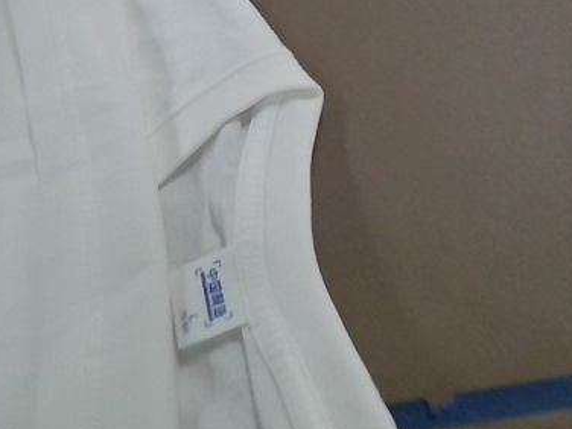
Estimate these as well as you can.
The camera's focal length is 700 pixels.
Out of the spot at pixel (54, 306) and the spot at pixel (382, 367), closest to the camera is the spot at pixel (382, 367).
Relative to the camera, the spot at pixel (344, 384) sits at a depth of 0.198 m.
Between the spot at pixel (510, 291) and the spot at pixel (422, 57), the one that lies farther from the camera is the spot at pixel (422, 57).
From where the picture was taken, the spot at pixel (136, 286) is about 0.245 m away.
From the viewpoint of this photo, the spot at pixel (276, 26) is 0.292 m away.
